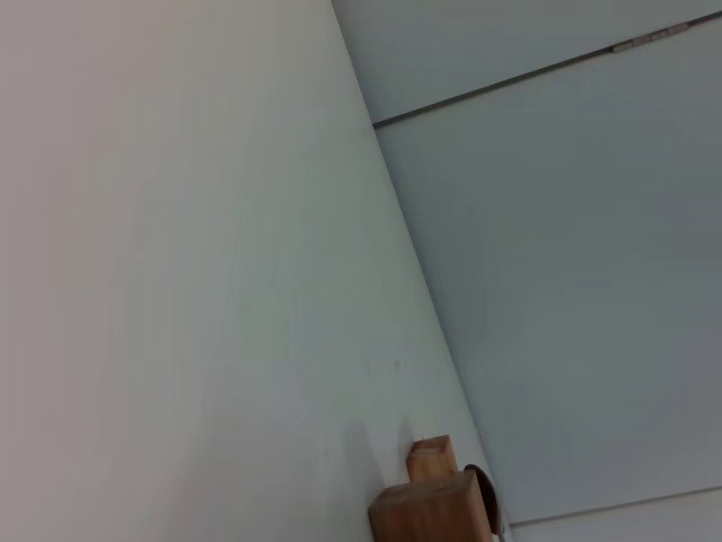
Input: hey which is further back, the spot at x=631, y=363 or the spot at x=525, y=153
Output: spot at x=631, y=363
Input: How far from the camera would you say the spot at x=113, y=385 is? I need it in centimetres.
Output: 9.5
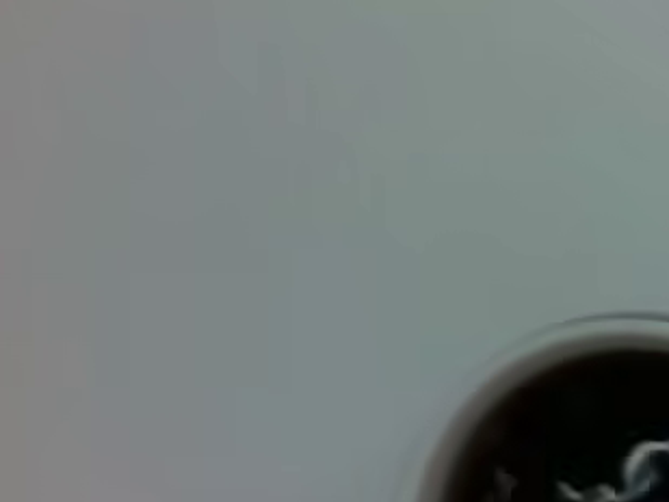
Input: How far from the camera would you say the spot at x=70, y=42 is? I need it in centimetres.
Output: 36.4
